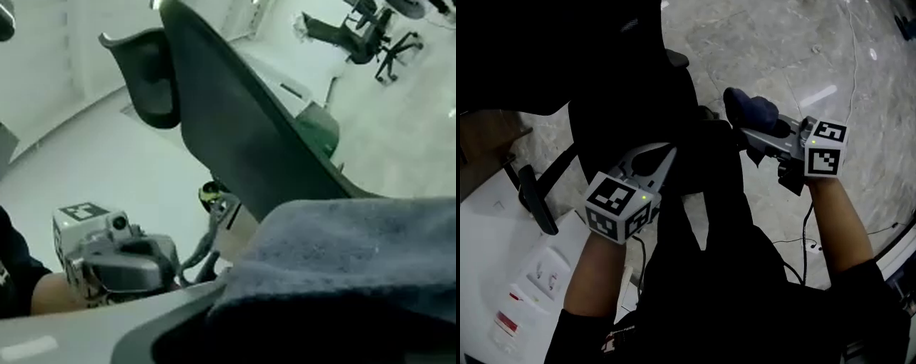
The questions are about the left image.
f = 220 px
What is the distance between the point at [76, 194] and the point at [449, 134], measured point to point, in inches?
109.8 in
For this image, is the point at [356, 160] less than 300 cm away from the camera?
yes
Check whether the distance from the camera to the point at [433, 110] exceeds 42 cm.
yes
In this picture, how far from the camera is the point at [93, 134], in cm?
229.1 cm
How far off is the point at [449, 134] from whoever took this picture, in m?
0.733 m
